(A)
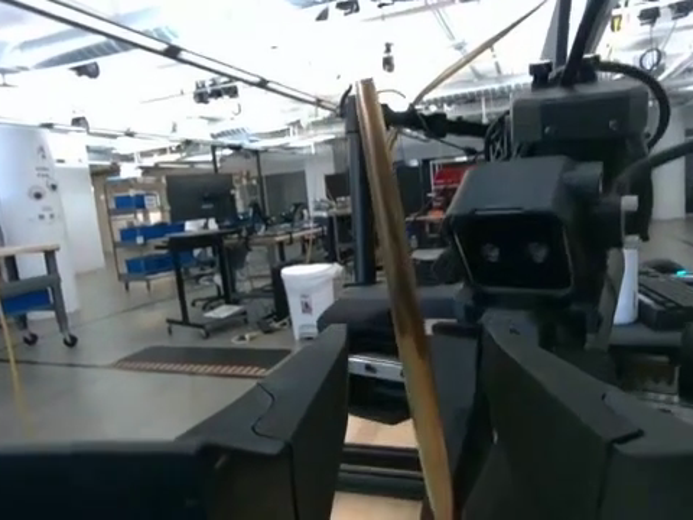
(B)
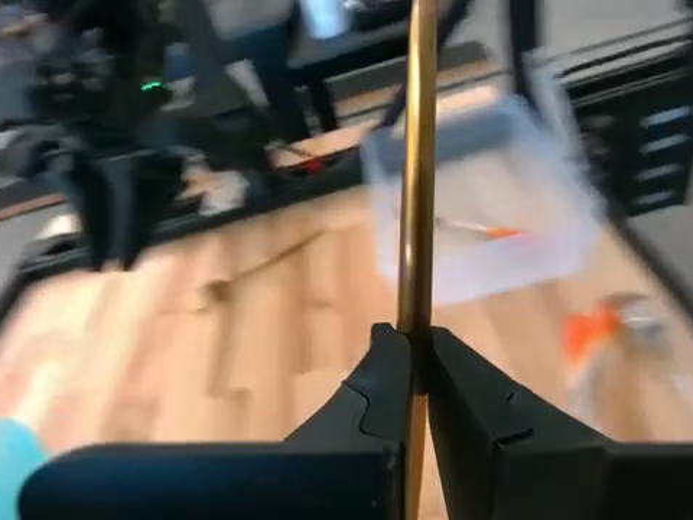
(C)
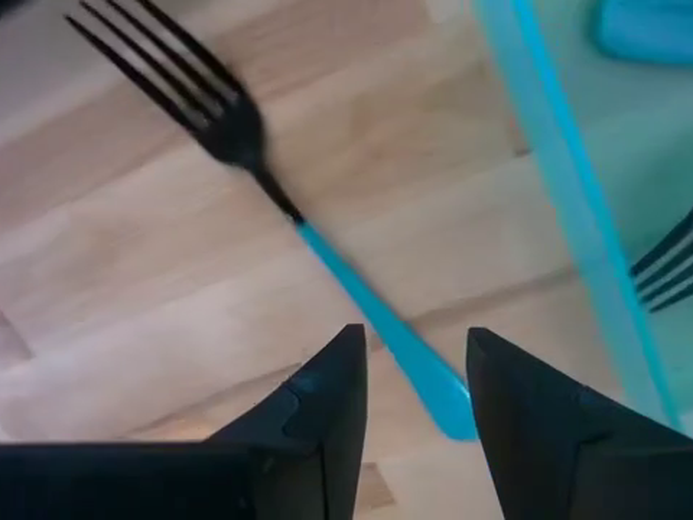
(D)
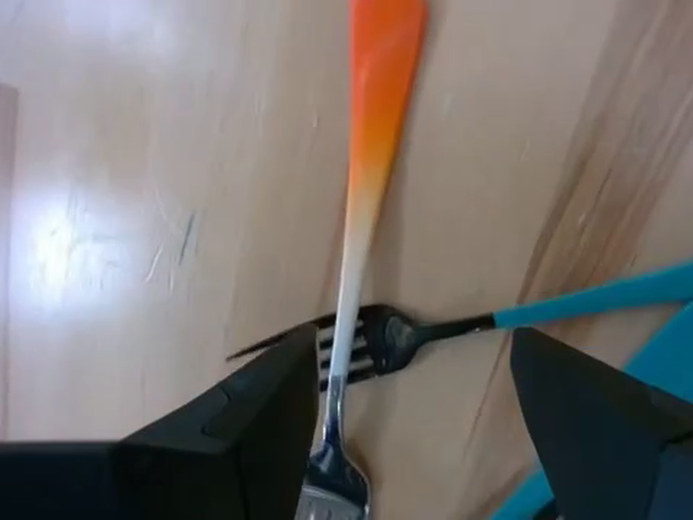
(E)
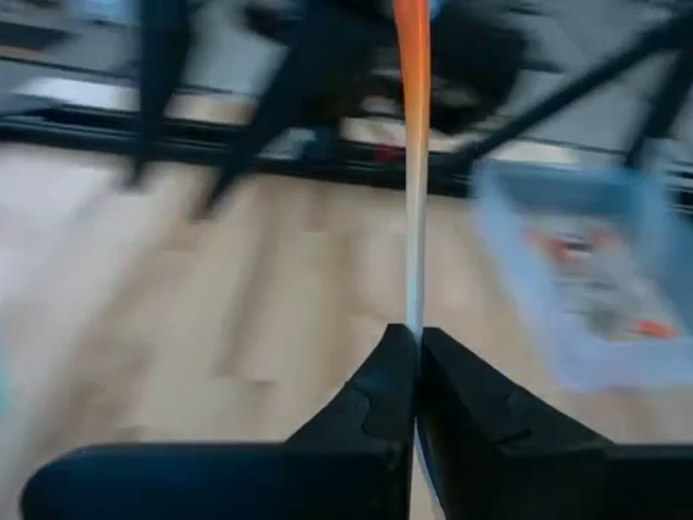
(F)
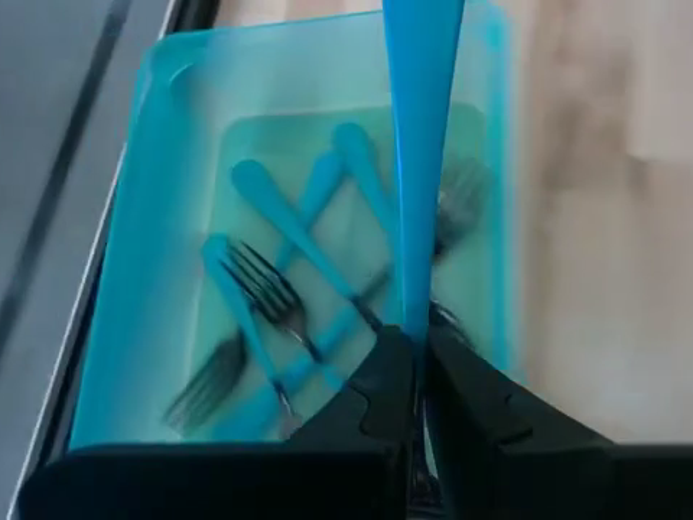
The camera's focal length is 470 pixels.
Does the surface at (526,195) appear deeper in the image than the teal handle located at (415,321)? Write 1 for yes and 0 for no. 1
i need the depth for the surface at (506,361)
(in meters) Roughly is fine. 0.2m or so.
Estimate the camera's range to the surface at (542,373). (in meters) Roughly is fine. 0.2m.
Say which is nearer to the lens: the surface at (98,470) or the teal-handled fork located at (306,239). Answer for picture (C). The surface at (98,470) is closer to the camera.
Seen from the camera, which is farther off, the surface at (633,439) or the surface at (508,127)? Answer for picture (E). Farther: the surface at (508,127)
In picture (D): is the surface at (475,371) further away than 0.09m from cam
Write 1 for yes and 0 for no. 1
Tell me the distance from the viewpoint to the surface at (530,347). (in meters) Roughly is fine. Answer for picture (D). That's 0.1m.
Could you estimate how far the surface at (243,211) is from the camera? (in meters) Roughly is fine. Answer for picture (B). The depth is 0.6m.
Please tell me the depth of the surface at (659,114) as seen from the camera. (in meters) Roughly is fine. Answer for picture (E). Roughly 0.5m from the viewpoint.
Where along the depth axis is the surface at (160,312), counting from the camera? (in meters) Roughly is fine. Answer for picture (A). Around 5.2m.
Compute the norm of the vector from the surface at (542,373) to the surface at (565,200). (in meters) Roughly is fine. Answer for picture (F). Just about 0.1m.
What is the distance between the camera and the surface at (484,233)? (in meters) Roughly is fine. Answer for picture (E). It's about 0.5m away.
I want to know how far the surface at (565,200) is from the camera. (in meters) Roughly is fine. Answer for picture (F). Depth: 0.2m.
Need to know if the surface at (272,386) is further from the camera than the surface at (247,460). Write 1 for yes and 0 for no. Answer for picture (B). 1
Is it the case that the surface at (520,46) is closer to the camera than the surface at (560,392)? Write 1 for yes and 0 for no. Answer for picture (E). 1
